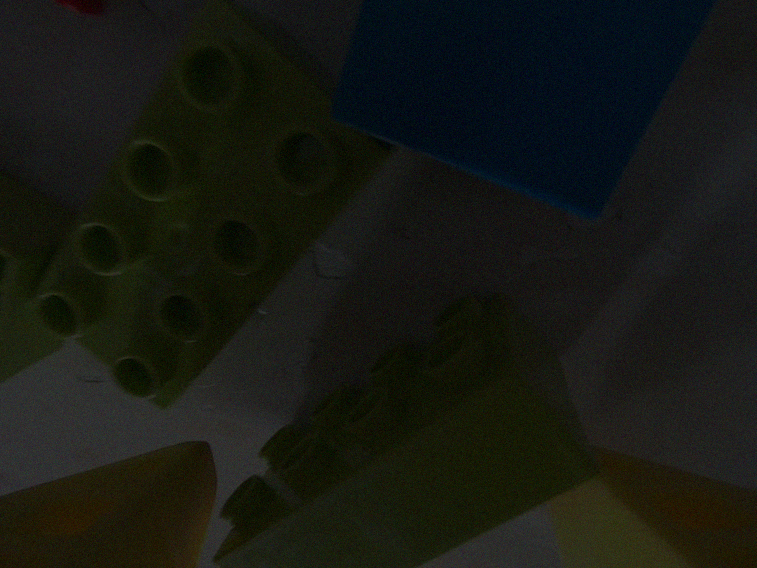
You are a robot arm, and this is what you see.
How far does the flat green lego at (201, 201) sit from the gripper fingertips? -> Approximately 6.0 cm
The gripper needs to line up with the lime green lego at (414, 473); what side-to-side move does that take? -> 0.5 cm right
